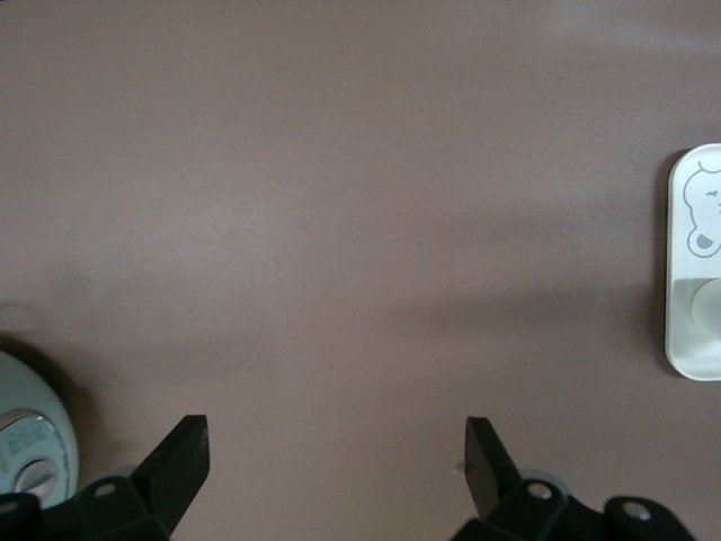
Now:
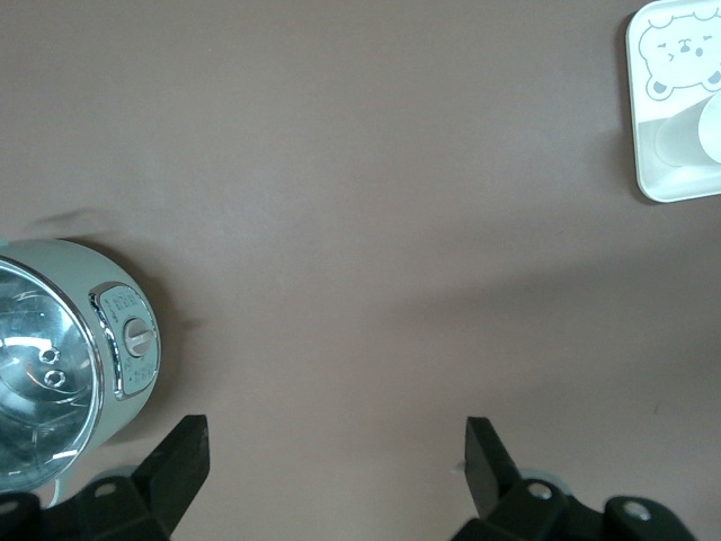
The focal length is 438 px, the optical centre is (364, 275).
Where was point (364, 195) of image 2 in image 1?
[335, 326]
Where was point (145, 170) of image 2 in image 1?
[86, 267]
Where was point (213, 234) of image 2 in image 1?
[155, 349]
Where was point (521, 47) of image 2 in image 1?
[541, 175]
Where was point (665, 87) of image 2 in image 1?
[711, 242]
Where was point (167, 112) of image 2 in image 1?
[117, 203]
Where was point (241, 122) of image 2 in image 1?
[201, 225]
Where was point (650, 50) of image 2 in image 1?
[697, 196]
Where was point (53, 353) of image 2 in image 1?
out of view
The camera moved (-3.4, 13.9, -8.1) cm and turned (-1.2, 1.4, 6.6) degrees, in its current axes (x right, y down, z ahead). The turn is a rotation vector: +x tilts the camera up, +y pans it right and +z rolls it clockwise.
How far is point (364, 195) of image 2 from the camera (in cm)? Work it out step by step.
Same point in image 1: (335, 326)
Lens distortion: small
With the camera's turn undone = (335, 326) rotated by (1.2, -1.4, -6.6) degrees = (330, 320)
Parallax in y = 320 - 195 = 125 px
Pixels from centre = 320 - 275 = 45 px
Depth = (focal length * move down - pixels from centre * move ahead) / parallax = (438 * 13.9 - 45 * (-8.1)) / 125 = (6088.2 - (-364.5)) / 125 = 6452.7 / 125 = 51.6 cm
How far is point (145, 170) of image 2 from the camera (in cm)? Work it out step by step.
Same point in image 1: (86, 267)
Lens distortion: small
With the camera's turn undone = (86, 267) rotated by (1.2, -1.4, -6.6) degrees = (71, 291)
Parallax in y = 291 - 170 = 121 px
Pixels from centre = 291 - 275 = 16 px
Depth = (focal length * move down - pixels from centre * move ahead) / parallax = (438 * 13.9 - 16 * (-8.1)) / 121 = (6088.2 - (-129.6)) / 121 = 6217.8 / 121 = 51.4 cm
